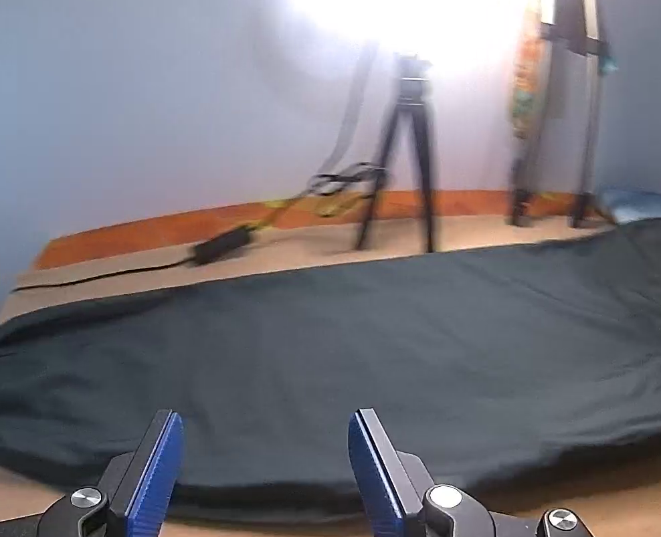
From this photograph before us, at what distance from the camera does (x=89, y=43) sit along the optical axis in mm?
362

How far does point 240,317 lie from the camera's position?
342mm

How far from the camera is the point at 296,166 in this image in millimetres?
518

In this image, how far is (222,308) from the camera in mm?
351

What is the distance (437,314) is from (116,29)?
449 mm

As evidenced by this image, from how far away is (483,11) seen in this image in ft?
1.356

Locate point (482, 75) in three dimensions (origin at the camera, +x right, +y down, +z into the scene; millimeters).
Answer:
(200, -247, 465)

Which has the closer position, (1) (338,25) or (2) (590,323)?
(2) (590,323)

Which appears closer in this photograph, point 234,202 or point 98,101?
point 98,101

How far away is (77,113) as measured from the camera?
1.342ft

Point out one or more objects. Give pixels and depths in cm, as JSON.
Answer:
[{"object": "tripod", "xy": [411, 91], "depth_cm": 34.0}, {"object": "stand", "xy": [593, 113], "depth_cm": 52.6}]

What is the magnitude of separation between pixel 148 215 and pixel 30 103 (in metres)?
0.224

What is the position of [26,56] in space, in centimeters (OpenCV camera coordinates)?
(-34.2, -26.8, 34.3)

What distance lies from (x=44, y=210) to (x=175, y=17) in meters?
0.316

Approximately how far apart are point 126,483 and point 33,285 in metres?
0.446

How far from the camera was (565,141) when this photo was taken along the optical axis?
55.6 centimetres

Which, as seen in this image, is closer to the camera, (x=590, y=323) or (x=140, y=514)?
(x=140, y=514)

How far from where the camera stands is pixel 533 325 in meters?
0.330
